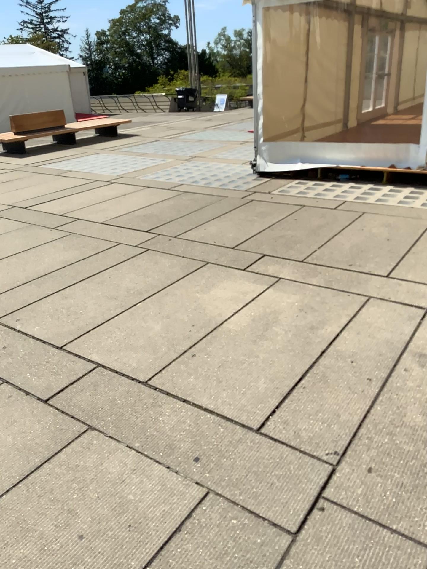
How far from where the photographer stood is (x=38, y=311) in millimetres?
3590

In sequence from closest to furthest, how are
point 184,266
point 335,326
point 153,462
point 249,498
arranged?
point 249,498 < point 153,462 < point 335,326 < point 184,266

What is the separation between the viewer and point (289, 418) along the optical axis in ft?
7.73

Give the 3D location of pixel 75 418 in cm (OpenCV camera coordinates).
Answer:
(-71, 73, 245)

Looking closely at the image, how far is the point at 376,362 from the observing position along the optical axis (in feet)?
9.12

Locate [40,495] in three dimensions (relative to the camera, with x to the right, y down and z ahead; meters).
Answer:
(-0.73, 0.92, 1.99)

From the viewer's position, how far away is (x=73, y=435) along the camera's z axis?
2328 millimetres

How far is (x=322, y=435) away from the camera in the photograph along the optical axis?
7.34 feet

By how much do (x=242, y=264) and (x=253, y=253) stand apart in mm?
297

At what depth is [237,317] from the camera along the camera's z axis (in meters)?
3.37

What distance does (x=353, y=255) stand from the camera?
4.37m

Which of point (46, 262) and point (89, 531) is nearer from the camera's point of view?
point (89, 531)

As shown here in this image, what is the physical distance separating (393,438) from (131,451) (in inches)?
48.6

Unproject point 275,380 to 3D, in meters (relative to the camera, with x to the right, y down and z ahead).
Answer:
(0.36, 0.58, 2.66)

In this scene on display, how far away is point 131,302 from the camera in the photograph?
3.67 meters

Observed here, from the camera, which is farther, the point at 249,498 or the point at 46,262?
the point at 46,262

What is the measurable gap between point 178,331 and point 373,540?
1818mm

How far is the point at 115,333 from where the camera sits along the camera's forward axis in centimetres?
325

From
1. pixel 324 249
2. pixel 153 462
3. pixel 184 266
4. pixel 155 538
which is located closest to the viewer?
pixel 155 538

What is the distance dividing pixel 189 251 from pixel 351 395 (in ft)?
8.26

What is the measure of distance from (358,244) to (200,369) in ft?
8.22

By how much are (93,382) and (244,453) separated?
1.04 metres
